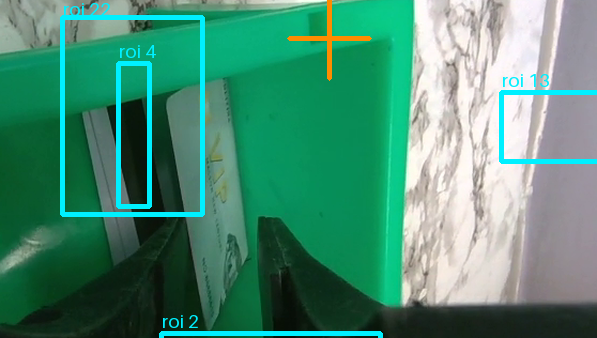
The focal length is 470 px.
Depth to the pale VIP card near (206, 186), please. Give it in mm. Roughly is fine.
172 millimetres
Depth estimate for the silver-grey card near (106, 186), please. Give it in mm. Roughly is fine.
156 millimetres
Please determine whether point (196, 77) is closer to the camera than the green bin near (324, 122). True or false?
true
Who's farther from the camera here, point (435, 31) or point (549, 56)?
point (549, 56)
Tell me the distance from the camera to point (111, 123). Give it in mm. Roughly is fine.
151 millimetres
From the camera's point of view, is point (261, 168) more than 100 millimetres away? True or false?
true
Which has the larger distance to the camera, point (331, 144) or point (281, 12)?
point (331, 144)
